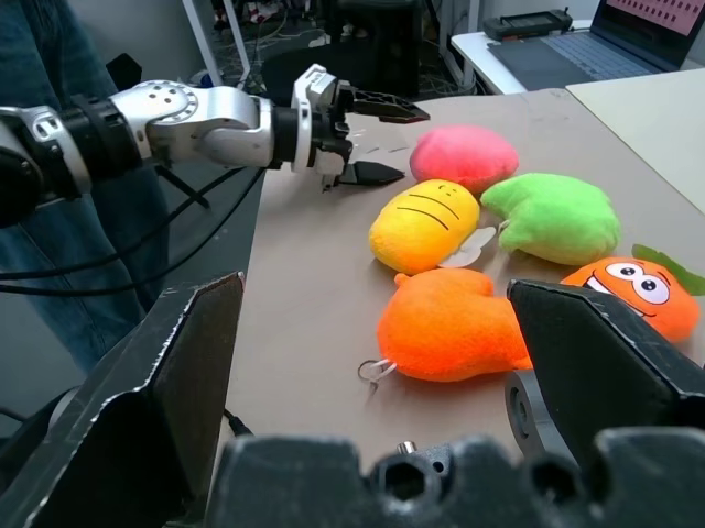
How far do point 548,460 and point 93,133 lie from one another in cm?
36.5

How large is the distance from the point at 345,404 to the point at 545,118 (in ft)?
1.444

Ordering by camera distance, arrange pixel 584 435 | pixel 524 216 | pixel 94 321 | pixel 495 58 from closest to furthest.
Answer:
pixel 584 435 → pixel 524 216 → pixel 94 321 → pixel 495 58

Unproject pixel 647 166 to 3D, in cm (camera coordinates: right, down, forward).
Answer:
(29.8, -9.4, 42.9)

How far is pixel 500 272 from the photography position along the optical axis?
1.122 ft

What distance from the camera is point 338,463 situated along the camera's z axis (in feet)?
0.159

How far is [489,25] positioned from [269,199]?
105.0 cm

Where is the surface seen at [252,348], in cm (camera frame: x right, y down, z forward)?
(-6.7, 6.2, 31.2)

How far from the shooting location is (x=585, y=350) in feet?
0.246

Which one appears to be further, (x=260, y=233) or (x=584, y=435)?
(x=260, y=233)

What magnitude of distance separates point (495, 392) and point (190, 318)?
23.4 cm

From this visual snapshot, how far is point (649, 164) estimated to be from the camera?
43.2 centimetres

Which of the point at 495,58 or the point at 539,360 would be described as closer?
the point at 539,360

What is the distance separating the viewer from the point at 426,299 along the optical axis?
0.875ft

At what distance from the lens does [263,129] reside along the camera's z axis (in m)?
0.368

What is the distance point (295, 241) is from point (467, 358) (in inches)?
8.00

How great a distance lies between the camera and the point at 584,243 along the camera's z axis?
1.028ft

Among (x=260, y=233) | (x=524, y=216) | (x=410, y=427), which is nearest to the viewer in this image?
(x=410, y=427)

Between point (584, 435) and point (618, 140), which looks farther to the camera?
point (618, 140)

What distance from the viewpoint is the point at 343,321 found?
32.2cm

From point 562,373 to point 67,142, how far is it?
13.88 inches

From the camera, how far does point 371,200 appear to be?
17.20 inches

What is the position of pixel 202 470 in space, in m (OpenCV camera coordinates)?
(-0.024, 0.035, 0.072)
